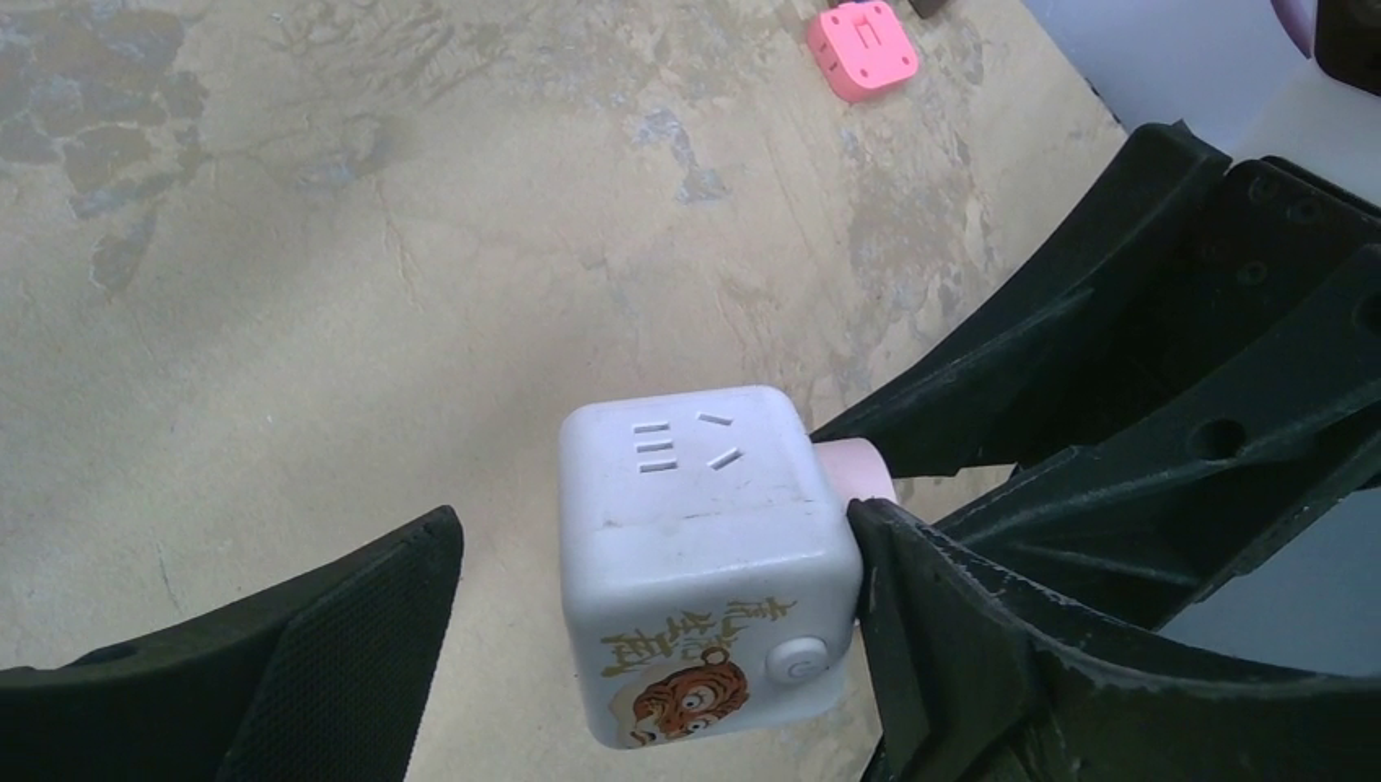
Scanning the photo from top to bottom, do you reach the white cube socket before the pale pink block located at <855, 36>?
no
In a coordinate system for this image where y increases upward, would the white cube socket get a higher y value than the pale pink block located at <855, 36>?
no
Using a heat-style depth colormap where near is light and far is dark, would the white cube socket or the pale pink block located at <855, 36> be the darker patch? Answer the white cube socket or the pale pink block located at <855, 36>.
the pale pink block
